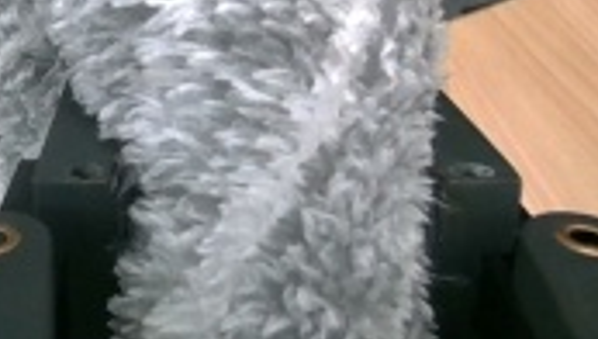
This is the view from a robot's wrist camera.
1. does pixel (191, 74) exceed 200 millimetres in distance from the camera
no
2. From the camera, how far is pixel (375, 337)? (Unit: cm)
7.6 centimetres
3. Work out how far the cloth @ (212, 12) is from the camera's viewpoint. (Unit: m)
0.072 metres
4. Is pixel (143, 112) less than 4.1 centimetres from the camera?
no
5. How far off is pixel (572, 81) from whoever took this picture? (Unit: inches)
20.1 inches
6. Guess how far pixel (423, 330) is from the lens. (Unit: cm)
8.0 centimetres
